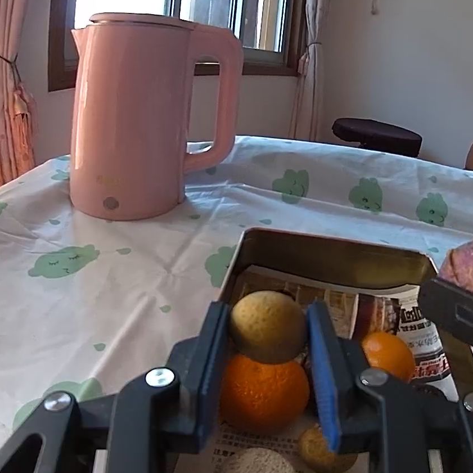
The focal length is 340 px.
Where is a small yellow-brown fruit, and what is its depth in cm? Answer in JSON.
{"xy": [265, 325], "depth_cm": 10.7}
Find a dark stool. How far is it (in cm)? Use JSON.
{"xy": [377, 134], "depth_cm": 196.2}
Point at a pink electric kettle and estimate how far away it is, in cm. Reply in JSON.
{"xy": [143, 123], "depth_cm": 32.0}
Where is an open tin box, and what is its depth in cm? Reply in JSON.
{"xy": [334, 254], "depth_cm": 26.6}
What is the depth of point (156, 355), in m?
0.195
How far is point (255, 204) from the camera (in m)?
0.396
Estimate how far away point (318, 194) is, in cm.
42.8
